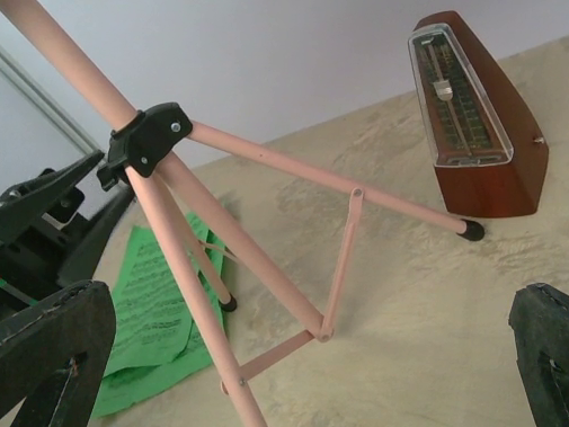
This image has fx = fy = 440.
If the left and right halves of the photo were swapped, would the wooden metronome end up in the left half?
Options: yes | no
yes
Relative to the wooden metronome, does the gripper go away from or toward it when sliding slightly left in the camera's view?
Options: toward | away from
away from
